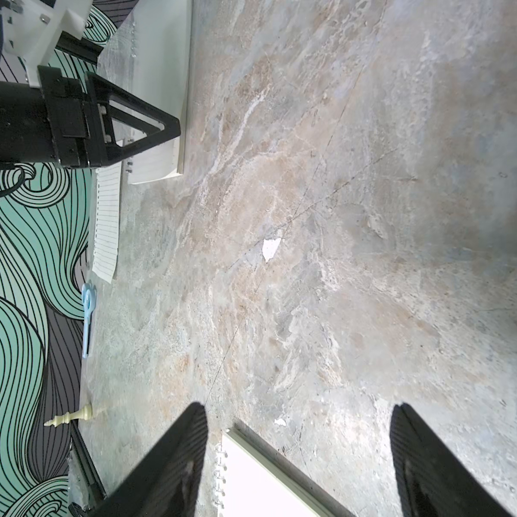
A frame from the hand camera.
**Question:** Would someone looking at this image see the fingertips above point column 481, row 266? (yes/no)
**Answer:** no

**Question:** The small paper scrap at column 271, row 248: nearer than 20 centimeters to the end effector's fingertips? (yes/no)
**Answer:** yes

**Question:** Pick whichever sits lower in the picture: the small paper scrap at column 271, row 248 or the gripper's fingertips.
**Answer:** the gripper's fingertips

